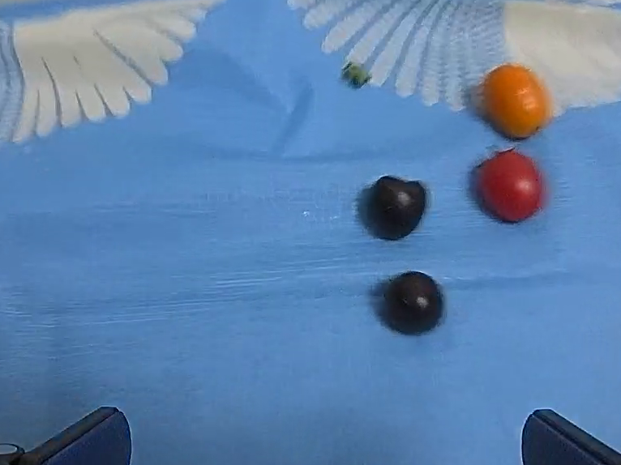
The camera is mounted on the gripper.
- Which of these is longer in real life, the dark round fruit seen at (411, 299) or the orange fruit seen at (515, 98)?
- the orange fruit
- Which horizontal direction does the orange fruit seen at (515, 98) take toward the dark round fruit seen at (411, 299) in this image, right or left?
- left
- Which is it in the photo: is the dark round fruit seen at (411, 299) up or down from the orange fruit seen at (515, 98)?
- down
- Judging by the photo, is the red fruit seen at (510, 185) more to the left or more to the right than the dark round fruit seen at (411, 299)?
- right
